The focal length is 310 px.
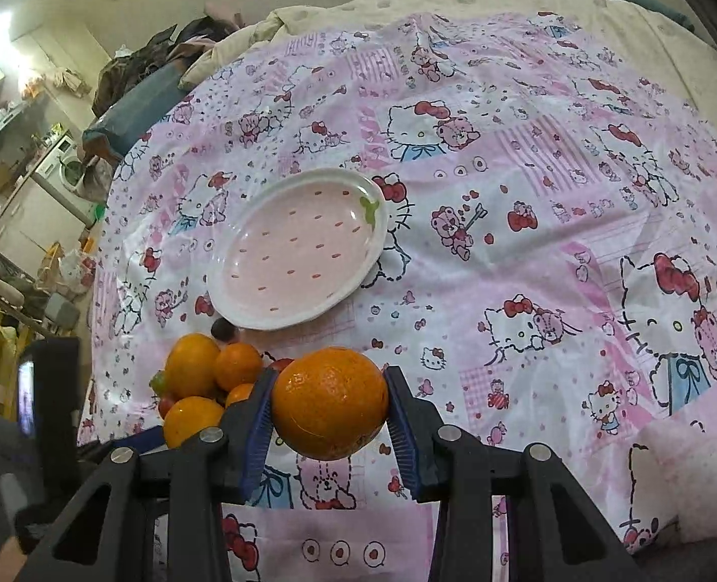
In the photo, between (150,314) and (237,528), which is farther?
(150,314)

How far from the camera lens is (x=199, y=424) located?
0.200 meters

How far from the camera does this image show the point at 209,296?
0.315 meters

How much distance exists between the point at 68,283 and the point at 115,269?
1641 mm

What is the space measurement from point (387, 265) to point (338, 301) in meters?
0.059

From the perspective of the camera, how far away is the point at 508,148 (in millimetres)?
279

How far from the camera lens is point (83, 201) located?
5.996 ft

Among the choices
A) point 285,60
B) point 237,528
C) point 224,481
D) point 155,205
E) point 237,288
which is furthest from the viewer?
point 285,60

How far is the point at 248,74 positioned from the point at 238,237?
534mm

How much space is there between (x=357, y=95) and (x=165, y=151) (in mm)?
383

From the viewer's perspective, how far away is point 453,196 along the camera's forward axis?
27.3 centimetres

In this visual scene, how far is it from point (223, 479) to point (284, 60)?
0.762 metres

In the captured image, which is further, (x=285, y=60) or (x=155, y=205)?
(x=285, y=60)

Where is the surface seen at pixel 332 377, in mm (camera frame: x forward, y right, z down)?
(99, -8, 28)

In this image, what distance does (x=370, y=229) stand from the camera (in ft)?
0.951

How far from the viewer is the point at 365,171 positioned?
33.9 cm

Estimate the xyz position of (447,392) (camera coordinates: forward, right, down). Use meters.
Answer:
(0.194, 0.060, 0.067)

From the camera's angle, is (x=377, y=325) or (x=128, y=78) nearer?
(x=377, y=325)

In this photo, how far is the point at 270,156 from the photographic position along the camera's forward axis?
15.38 inches

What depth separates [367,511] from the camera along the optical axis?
160mm

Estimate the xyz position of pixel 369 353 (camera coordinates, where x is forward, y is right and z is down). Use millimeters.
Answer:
(233, 9, 47)

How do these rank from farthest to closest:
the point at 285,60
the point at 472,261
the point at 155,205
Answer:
the point at 285,60 → the point at 155,205 → the point at 472,261

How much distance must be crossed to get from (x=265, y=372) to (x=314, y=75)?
56.1 cm
